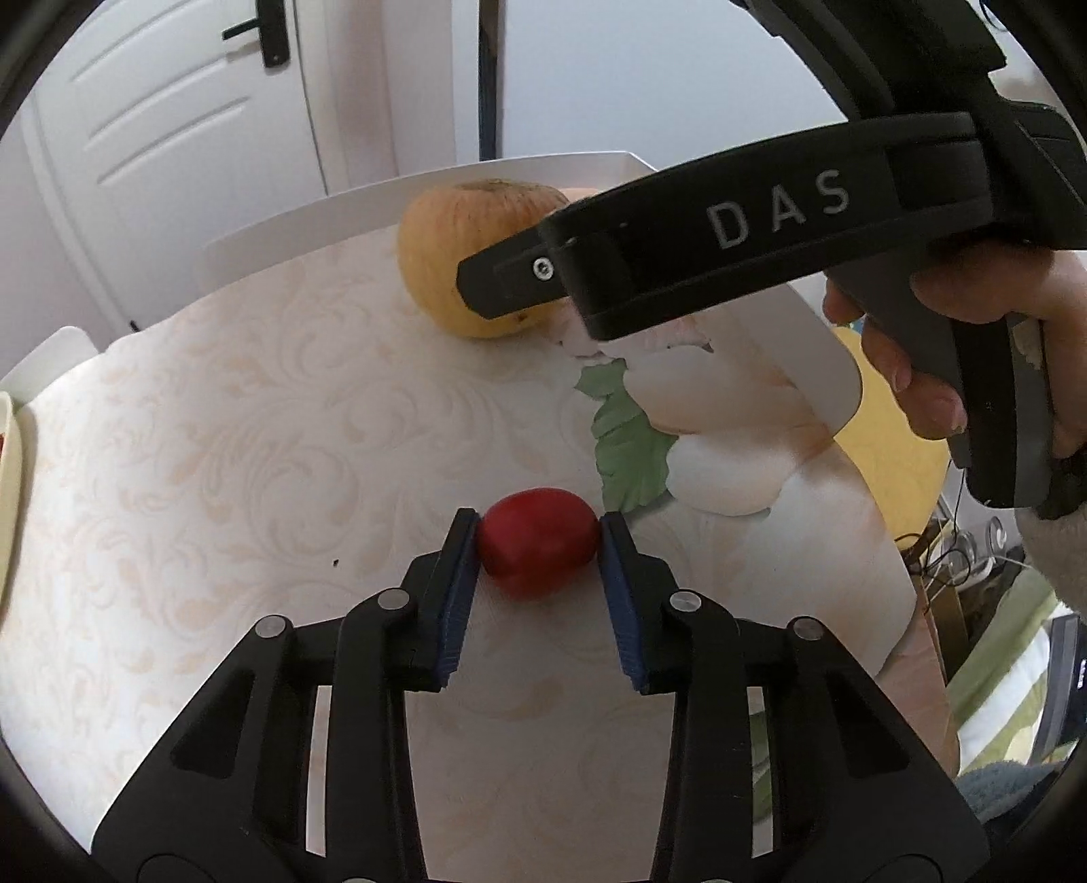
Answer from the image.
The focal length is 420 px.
Hey, how wide's the small red fruit at pixel column 539, row 549? (Unit: cm) Tell me briefly.
Around 3.4 centimetres across.
What is the distance between the camera and the small red fruit at pixel column 539, row 549? (Unit: cm) Answer in a sentence.
The small red fruit at pixel column 539, row 549 sits about 10.3 centimetres away.
